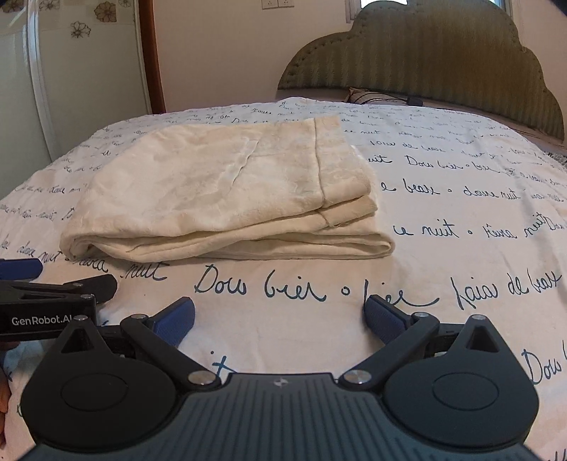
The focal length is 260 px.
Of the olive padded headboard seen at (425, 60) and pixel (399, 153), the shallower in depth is pixel (399, 153).
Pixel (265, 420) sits 0.04 m from the camera.
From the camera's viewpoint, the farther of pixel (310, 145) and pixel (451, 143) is pixel (451, 143).
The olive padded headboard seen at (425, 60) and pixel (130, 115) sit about 1.67 m from each other.
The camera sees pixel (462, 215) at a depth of 0.20 m.
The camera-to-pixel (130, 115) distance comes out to 1.20 m.
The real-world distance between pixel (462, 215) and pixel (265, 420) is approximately 0.24 m.
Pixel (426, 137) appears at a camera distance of 0.38 m.
